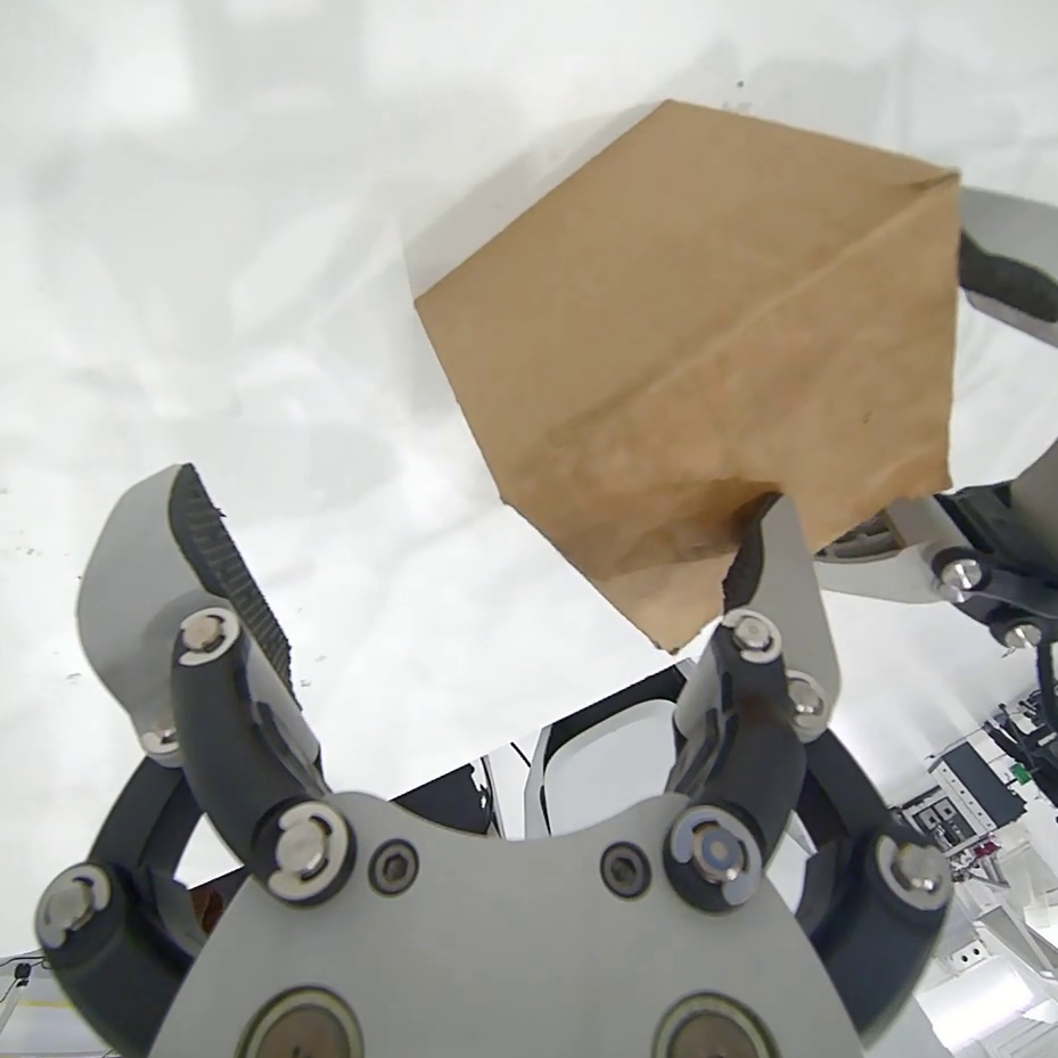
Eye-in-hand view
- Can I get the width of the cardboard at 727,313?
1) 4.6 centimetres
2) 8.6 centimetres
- 2)
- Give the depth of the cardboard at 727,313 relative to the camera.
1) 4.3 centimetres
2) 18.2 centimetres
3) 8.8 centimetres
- 3)
